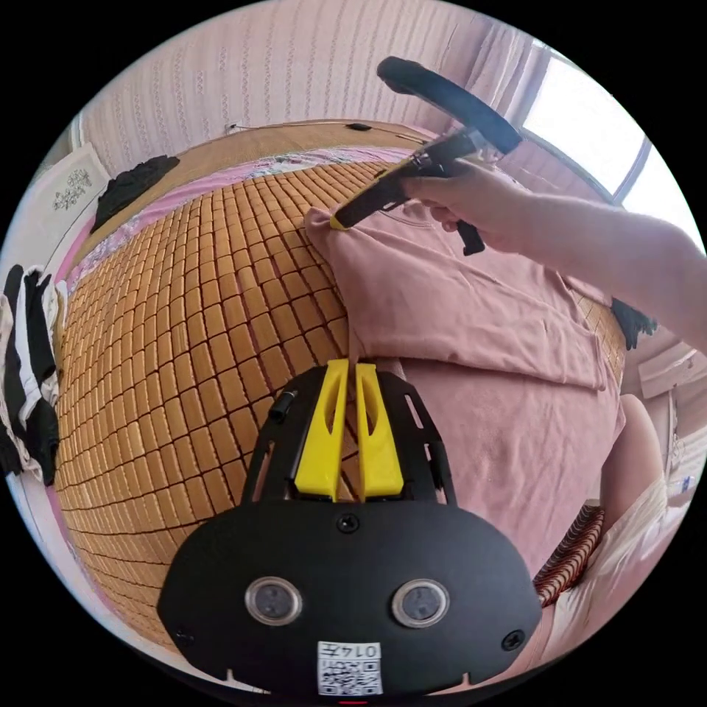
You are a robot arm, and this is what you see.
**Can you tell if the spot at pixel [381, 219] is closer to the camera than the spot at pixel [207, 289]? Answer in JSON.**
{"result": false}

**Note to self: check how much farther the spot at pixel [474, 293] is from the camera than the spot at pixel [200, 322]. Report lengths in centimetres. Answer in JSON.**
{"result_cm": 5.6}

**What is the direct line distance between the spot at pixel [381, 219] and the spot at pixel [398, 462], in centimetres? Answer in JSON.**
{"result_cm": 34.9}

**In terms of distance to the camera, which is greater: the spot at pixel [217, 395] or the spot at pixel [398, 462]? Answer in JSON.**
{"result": "spot at pixel [217, 395]"}

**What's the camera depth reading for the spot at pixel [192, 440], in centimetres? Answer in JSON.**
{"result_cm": 16.0}

